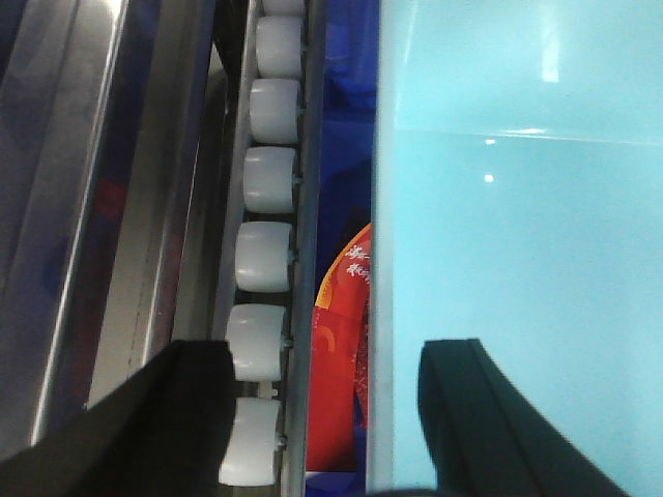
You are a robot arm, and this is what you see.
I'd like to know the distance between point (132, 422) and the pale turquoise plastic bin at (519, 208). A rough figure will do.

~20 centimeters.

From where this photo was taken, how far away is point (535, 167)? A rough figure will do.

~24 centimeters.

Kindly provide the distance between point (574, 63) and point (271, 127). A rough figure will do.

~15 centimeters.

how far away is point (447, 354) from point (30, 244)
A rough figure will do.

~18 centimeters.

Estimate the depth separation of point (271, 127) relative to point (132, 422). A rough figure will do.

~17 centimeters.

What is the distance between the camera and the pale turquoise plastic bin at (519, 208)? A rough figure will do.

~23 centimeters.

